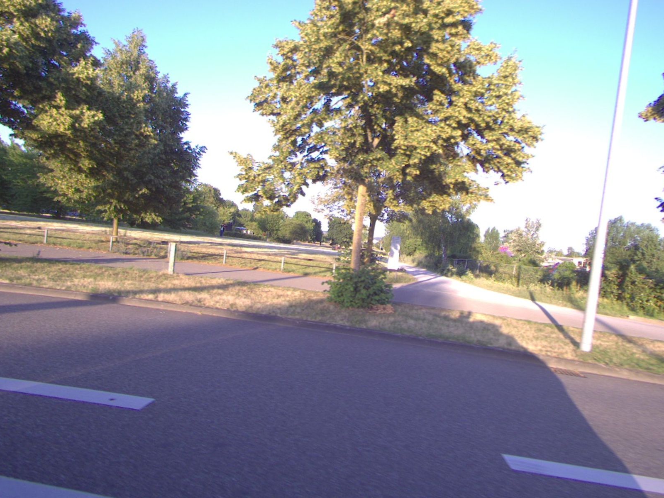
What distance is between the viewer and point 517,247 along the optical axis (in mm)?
76873

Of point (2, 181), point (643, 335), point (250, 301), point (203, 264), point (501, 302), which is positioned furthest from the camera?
point (2, 181)

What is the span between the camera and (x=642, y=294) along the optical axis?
1947 cm

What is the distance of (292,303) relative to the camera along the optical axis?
380 inches

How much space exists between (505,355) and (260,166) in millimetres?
6868

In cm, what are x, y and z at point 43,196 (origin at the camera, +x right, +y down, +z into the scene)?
(-3000, -525, 4419)

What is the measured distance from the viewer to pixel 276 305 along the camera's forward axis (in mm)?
9223

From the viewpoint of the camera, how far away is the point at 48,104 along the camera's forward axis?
10.3 metres

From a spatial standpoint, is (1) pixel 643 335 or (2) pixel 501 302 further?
(2) pixel 501 302

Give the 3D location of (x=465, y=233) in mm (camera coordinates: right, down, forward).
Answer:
(12291, -1408, 37295)

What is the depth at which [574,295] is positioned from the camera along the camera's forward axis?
19.3 m

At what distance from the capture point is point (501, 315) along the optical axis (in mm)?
12271

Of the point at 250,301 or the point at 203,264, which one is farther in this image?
the point at 203,264

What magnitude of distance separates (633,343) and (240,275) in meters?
11.9

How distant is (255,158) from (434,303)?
7.08m

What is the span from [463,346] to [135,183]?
14.5 m

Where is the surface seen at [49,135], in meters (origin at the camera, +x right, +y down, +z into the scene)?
(-7.12, -2.74, 10.73)

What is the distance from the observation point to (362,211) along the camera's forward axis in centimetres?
1025

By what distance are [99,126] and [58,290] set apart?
515 cm

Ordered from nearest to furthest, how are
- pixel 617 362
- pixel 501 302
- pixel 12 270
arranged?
pixel 617 362, pixel 12 270, pixel 501 302

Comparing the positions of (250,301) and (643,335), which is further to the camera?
(643,335)

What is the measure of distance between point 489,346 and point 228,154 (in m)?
7.21

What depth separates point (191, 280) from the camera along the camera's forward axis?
11808 millimetres
